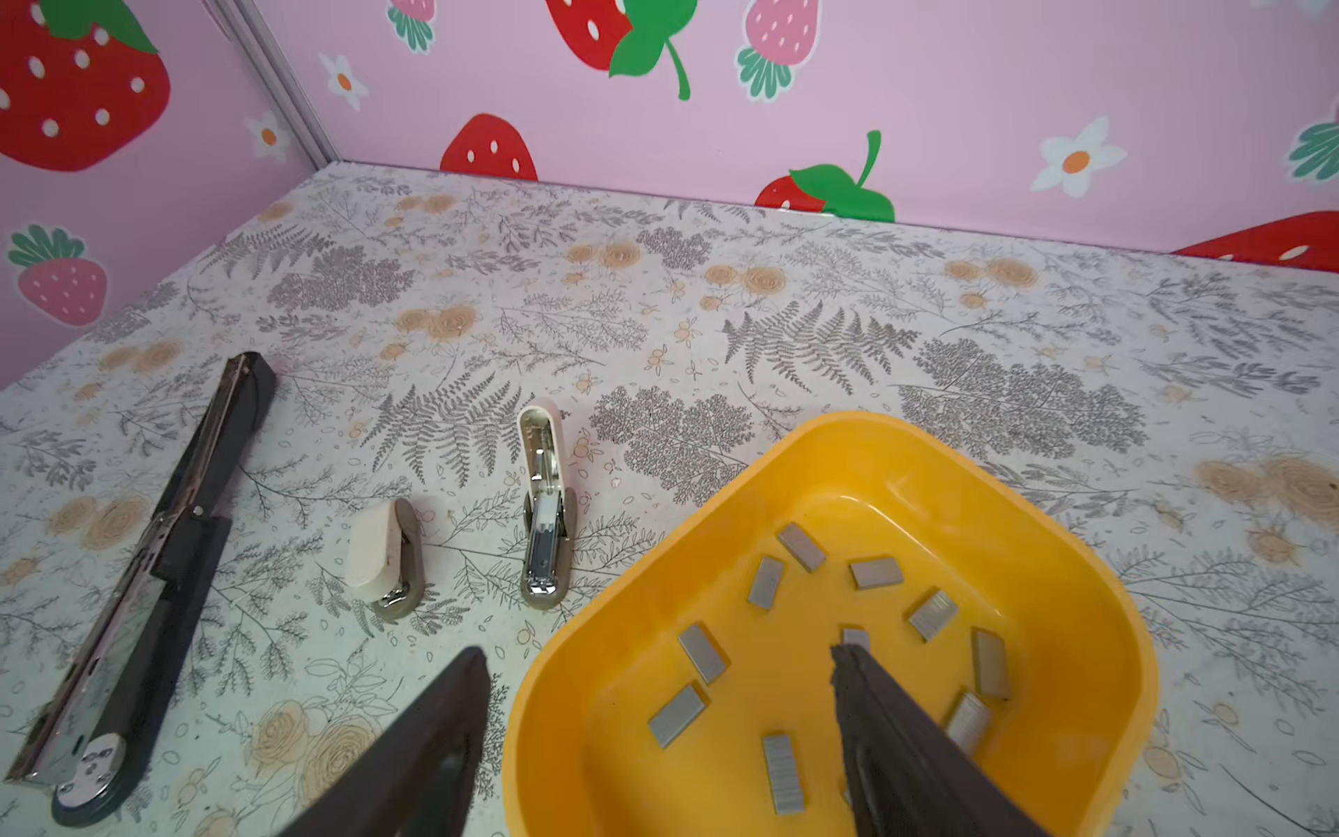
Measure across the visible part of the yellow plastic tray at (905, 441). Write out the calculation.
Real span ≈ 23.2 cm
Edge pixels: (568, 624), (1144, 624)
Span in the image = 1144 - 568 = 576 px
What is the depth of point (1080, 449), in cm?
30.7
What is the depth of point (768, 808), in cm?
21.0
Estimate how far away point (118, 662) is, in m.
0.272
